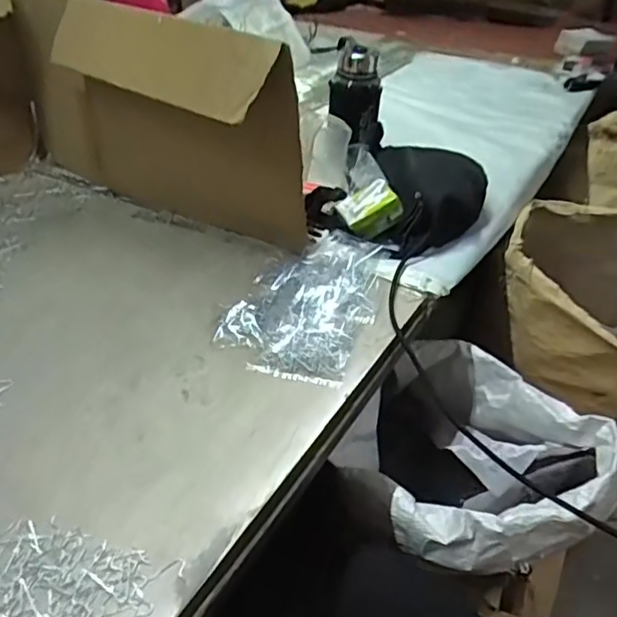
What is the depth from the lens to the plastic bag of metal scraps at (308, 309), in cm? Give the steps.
Edge pixels: (342, 232), (268, 374)
Physical span parallel to the image plane ~ 17.7 cm
Span in pixels = sqrt((342 - 268)**2 + (374 - 232)**2) = 160 px
Focal length ~ 590 px
Depth = focal length * physical span / span in pixels = 590 * 17.7 / 160 = 65.3 cm
